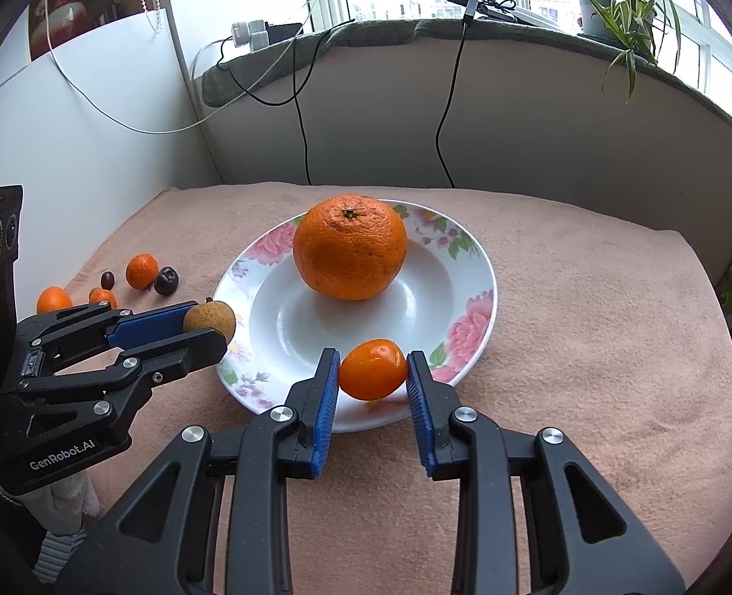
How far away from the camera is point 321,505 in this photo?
11.4cm

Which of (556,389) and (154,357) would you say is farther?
(556,389)

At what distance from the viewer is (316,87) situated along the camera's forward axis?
348 mm

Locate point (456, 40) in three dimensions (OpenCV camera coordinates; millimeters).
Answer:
(112, -317, 246)

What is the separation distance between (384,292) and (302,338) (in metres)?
0.062

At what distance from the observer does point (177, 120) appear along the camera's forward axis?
0.415 m

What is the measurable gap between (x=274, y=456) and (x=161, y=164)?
588 mm

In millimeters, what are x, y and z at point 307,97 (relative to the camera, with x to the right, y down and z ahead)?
(-90, -302, 364)

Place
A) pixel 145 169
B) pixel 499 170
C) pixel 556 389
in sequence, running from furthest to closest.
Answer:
pixel 145 169, pixel 499 170, pixel 556 389

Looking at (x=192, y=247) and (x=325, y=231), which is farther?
(x=192, y=247)

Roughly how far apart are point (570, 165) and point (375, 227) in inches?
13.67

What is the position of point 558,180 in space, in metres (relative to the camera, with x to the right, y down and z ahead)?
(0.276, -0.164, 0.330)

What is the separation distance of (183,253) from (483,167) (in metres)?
0.403

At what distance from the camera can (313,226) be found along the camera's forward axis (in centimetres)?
16.5

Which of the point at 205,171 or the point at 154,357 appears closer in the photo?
the point at 154,357

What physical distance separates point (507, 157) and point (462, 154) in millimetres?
65

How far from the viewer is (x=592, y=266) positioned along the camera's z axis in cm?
18.4

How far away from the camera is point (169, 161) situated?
1.419 feet

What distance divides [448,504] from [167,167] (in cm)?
63.7

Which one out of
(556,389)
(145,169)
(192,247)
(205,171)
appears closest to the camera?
(556,389)

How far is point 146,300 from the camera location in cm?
24.2

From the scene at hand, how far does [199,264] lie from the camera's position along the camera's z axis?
26.1cm

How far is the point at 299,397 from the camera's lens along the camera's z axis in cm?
8.9
